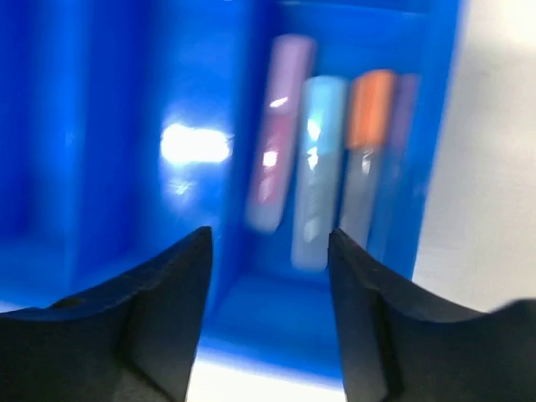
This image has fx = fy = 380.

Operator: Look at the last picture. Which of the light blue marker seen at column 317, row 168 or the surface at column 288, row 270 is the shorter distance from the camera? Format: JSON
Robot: {"value": "light blue marker seen at column 317, row 168"}
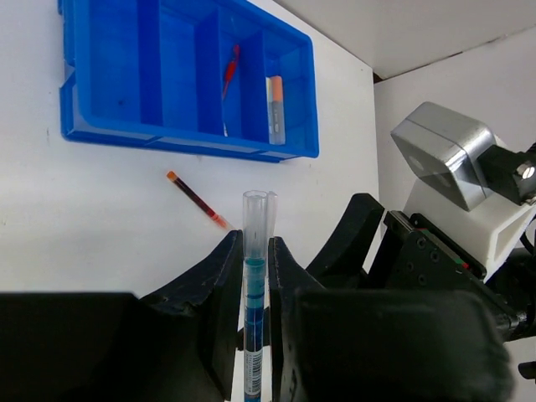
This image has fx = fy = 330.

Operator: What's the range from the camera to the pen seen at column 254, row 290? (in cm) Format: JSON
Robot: {"value_cm": 15.5}
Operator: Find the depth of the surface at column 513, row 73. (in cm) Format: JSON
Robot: {"value_cm": 69.4}
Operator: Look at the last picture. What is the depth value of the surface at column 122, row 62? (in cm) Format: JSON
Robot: {"value_cm": 38.7}
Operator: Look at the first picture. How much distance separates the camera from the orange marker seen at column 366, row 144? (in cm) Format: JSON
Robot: {"value_cm": 20.7}
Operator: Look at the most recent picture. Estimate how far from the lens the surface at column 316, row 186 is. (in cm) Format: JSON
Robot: {"value_cm": 65.7}
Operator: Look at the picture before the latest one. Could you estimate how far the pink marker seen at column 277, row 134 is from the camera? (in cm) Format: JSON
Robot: {"value_cm": 21.7}
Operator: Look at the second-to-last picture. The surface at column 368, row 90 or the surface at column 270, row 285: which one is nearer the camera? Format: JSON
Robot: {"value": "surface at column 368, row 90"}
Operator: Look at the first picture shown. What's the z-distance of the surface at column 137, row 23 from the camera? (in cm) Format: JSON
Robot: {"value_cm": 22.9}
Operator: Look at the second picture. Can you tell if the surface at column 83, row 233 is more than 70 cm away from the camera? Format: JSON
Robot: {"value": false}
